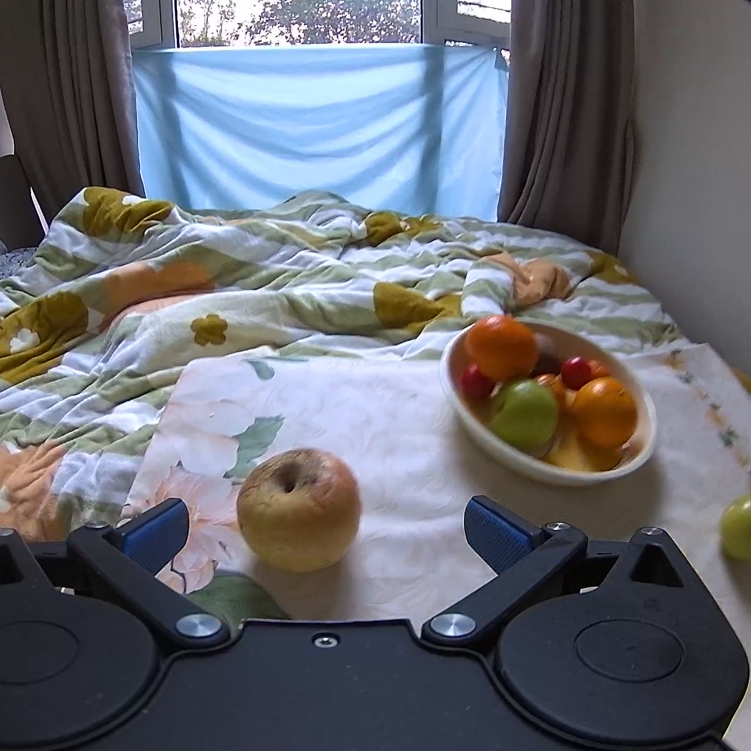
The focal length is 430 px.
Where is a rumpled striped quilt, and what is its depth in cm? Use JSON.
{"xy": [152, 312], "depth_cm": 73.5}
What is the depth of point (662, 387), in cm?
35.5
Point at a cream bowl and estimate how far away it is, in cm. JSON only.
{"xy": [638, 457], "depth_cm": 25.1}
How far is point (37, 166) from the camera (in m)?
1.065
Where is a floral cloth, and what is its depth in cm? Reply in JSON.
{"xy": [381, 416], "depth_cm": 33.5}
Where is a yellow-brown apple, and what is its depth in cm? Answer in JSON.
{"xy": [298, 508], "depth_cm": 20.8}
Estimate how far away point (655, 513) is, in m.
0.250
